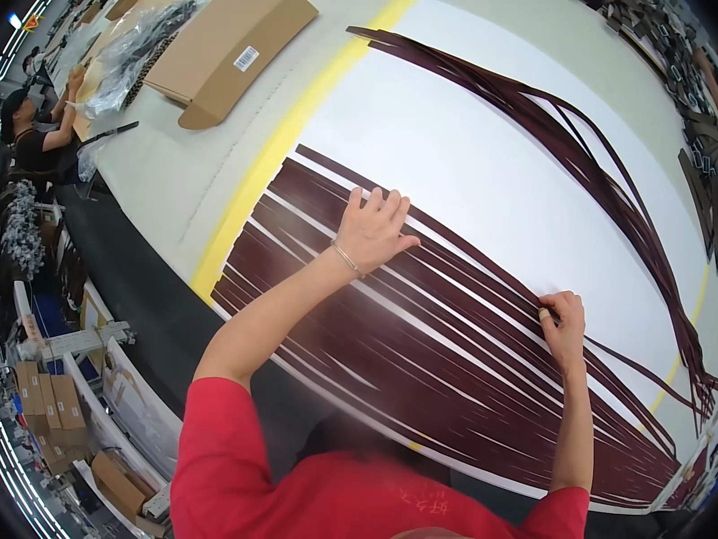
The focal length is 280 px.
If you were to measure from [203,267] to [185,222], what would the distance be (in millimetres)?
100

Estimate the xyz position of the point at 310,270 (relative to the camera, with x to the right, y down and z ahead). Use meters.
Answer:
(-0.059, 0.001, 0.331)

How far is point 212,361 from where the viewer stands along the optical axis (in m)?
0.268

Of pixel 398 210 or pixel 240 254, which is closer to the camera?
pixel 398 210

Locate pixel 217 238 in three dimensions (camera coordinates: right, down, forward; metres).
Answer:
(-0.251, -0.054, 0.442)

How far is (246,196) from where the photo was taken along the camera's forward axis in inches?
16.94

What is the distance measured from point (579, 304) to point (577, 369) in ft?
0.315

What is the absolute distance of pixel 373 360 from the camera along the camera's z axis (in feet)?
1.336

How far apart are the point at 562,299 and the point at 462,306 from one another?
0.159 m

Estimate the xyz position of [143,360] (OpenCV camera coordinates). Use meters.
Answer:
(-1.378, 0.584, 1.299)

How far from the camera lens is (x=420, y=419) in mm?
400

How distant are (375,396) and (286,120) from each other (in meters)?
0.481

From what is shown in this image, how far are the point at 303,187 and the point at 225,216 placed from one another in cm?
15.1

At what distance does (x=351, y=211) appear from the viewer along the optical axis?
1.158ft

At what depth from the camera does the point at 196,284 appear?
45.2 centimetres

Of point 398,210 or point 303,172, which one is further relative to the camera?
point 303,172

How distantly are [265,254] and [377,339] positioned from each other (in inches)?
8.81

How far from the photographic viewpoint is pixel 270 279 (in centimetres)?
43.8

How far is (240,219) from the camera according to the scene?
0.434m

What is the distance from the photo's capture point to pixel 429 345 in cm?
39.6
